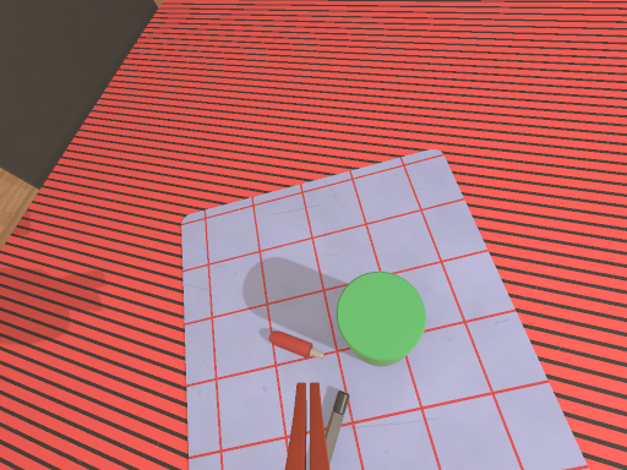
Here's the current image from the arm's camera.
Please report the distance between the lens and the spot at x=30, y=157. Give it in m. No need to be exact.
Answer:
Approximately 1.04 meters.
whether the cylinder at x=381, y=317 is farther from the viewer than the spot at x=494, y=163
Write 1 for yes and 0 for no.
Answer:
0
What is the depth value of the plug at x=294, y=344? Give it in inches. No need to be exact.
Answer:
I'd estimate 10 inches.
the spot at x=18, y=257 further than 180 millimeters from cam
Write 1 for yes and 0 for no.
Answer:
1
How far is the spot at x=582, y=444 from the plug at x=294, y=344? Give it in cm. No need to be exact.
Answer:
roughly 20 centimeters
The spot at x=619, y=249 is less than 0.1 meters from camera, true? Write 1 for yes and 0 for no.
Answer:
0
